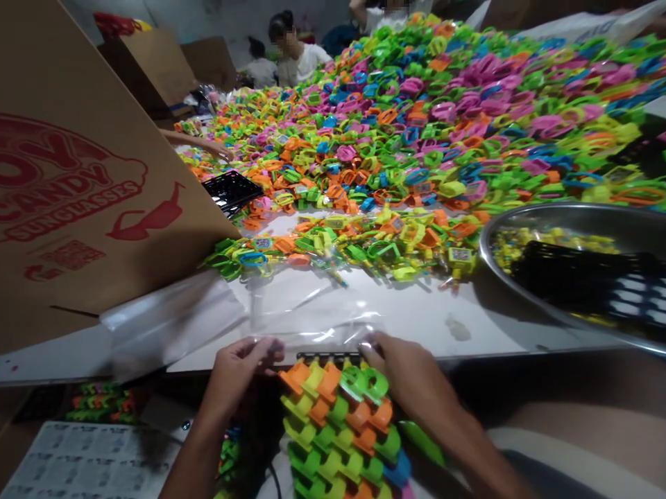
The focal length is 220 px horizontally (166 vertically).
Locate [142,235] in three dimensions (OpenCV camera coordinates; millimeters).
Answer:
(-376, -39, 372)

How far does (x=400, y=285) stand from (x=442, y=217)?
229 millimetres

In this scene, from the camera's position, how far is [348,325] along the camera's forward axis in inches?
16.51

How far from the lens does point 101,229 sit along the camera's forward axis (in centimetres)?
32.3

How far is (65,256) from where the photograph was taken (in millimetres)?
308

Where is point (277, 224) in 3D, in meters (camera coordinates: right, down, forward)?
(-0.174, -0.102, 0.651)

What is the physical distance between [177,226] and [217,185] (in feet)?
0.717

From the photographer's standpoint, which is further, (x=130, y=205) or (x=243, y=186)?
(x=243, y=186)

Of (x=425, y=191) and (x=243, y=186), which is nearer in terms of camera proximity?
(x=243, y=186)

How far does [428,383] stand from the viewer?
0.285m

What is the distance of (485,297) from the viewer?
1.541 ft

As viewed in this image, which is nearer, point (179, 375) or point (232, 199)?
point (179, 375)

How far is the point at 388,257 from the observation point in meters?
0.542

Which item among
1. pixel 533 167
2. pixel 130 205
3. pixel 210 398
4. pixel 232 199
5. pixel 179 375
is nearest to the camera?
pixel 210 398

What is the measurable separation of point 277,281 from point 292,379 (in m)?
0.274

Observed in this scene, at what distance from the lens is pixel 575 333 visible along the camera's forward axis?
434 millimetres

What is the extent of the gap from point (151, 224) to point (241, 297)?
0.908 ft

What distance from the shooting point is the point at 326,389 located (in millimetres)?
254

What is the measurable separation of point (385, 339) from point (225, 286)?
0.370m

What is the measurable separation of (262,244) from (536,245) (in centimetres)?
52.7

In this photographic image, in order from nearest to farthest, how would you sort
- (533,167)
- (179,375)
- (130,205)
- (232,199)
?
(130,205)
(179,375)
(232,199)
(533,167)

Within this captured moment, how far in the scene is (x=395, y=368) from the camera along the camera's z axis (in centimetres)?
29.6

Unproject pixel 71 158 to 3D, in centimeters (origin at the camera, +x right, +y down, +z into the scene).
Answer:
(-35.3, -16.4, 23.9)
